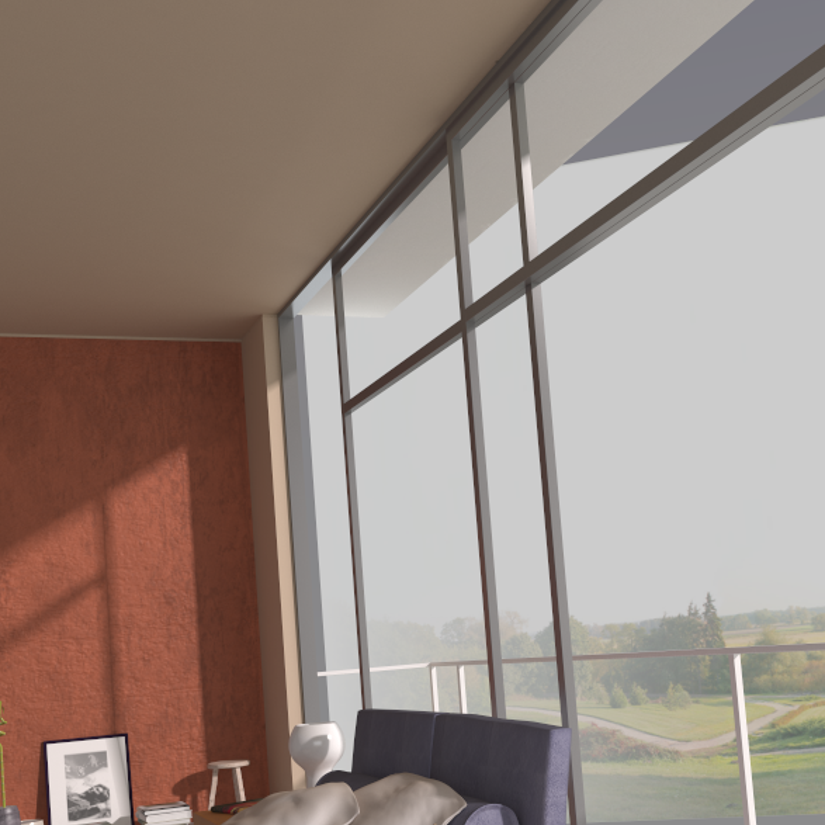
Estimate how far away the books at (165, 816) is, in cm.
685.6
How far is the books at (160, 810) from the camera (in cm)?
686.5
